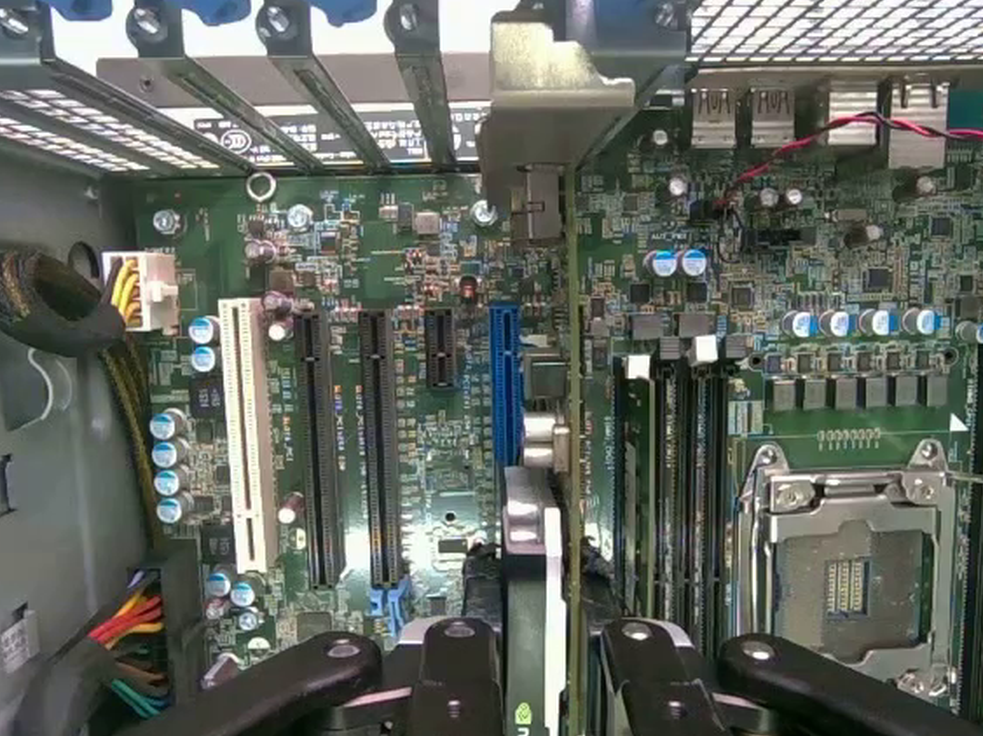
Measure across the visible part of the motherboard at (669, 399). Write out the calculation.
True span ≈ 34.1 cm
Edge pixels: (149, 369), (980, 417)
Span in the image = √((980 − 149)² + (417 − 369)²) = 832 px
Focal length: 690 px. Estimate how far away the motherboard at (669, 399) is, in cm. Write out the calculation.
Depth = focal length × true span / span in the image = 690 × 34.1 / 832 = 28.3 cm
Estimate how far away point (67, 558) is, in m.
0.189
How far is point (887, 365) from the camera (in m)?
0.288
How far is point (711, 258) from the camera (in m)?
0.281
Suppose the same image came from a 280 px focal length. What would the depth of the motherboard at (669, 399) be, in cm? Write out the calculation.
Depth = focal length × true span / span in the image = 280 × 34.1 / 832 = 11.5 cm
